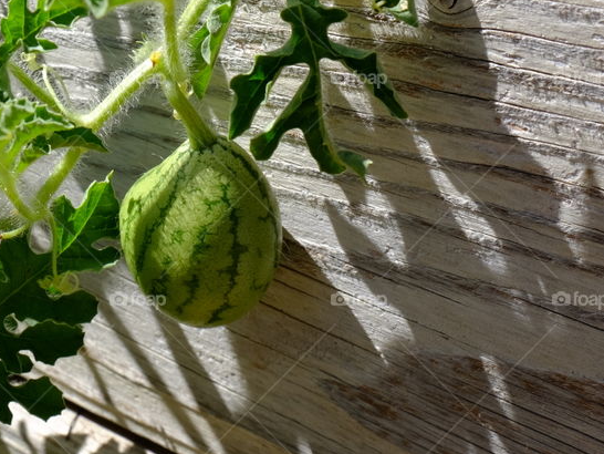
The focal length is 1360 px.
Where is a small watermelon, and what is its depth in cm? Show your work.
Position in the image: (201, 234)
Edges: (201, 146), (201, 326)
Apparent span = 326 − 146 = 180 px
Actual span ≈ 6.5 cm
Depth = focal length × actual span ÷ apparent span = 1360 × 6.5 ÷ 180 = 49.1 cm
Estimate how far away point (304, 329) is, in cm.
57.1
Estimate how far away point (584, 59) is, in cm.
45.0
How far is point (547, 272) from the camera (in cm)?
48.6
